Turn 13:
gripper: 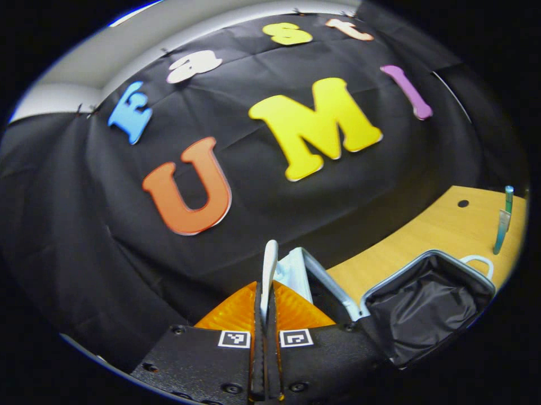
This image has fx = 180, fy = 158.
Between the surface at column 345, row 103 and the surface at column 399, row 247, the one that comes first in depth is the surface at column 399, row 247.
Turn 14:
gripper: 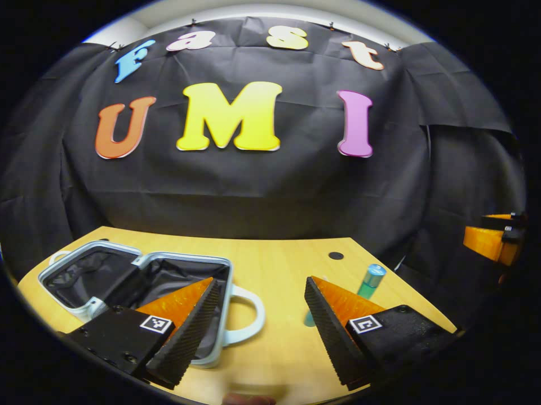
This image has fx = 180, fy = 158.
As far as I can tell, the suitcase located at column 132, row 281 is 0.240 m from the camera.
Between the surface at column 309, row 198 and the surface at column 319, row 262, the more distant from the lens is the surface at column 309, row 198.
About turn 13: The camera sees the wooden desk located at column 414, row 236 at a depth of 0.411 m.
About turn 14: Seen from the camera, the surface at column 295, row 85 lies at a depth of 0.501 m.
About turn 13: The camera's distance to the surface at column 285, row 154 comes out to 0.523 m.
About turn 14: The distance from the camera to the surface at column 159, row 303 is 0.080 m.
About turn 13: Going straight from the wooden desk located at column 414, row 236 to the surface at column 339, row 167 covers 0.352 m.
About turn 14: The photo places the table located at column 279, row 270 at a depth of 0.450 m.
